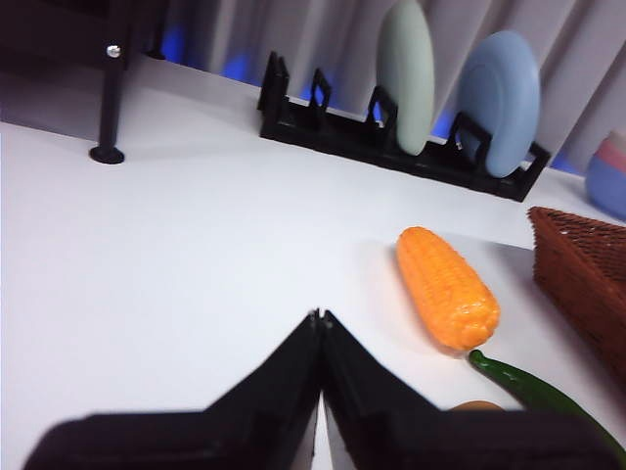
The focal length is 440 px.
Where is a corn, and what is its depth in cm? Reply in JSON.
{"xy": [446, 287], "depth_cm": 31.3}
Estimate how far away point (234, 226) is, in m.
0.366
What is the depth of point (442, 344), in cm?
32.7
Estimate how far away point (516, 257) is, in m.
0.498
